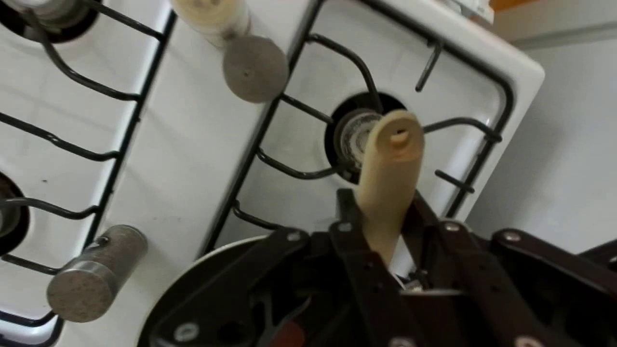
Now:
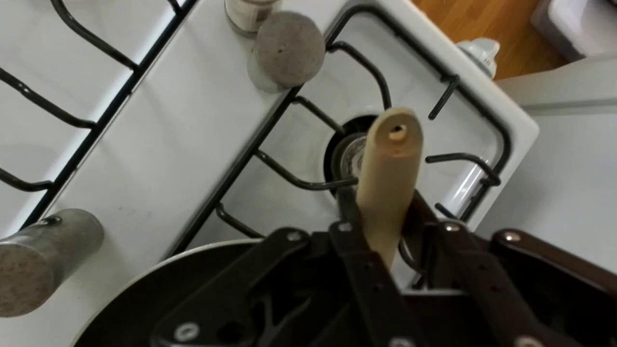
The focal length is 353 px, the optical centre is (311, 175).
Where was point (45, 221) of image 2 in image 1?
[97, 243]
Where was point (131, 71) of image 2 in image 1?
[134, 102]
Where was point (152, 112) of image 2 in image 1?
[161, 134]
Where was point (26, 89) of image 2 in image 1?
[55, 139]
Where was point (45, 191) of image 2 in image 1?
[93, 215]
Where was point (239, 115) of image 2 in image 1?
[236, 121]
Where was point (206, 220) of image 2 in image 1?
[226, 218]
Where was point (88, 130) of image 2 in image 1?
[113, 159]
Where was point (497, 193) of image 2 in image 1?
[504, 148]
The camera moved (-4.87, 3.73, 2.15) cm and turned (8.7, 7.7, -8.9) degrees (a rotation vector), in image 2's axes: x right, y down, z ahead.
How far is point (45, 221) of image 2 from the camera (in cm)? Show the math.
Match in image 1: (97, 243)
Lens distortion: small
Corrected for the turn = (97, 243) rotated by (-8.7, -7.7, 8.9) degrees = (2, 267)
Parallax in y = 267 - 221 = 46 px
Pixels from centre = 267 - 175 = 92 px
Depth = (focal length * move down - pixels from centre * move ahead) / parallax = (353 * 3.73 - 92 * 2.15) / 46 = (1316.69 - 197.8) / 46 = 1118.89 / 46 = 24.3 cm
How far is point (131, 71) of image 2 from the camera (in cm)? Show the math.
Match in image 1: (134, 102)
Lens distortion: small
Corrected for the turn = (134, 102) rotated by (-8.7, -7.7, 8.9) degrees = (86, 122)
Parallax in y = 122 - 71 = 51 px
Pixels from centre = 122 - 175 = -53 px
Depth = (focal length * move down - pixels from centre * move ahead) / parallax = (353 * 3.73 - (-53) * 2.15) / 51 = (1316.69 - (-113.95)) / 51 = 1430.64 / 51 = 28.1 cm
